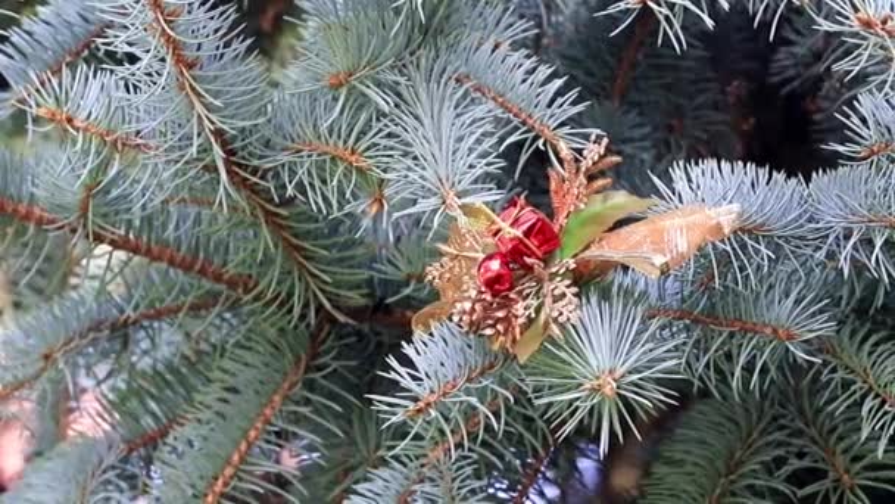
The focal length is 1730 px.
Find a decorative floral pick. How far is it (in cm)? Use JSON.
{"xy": [557, 254], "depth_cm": 73.4}
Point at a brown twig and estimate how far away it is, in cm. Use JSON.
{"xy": [726, 323], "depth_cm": 75.7}
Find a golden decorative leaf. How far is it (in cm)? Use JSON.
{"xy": [660, 240], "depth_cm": 71.3}
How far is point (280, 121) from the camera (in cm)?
80.6
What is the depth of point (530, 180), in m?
0.98
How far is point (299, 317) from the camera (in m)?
0.93
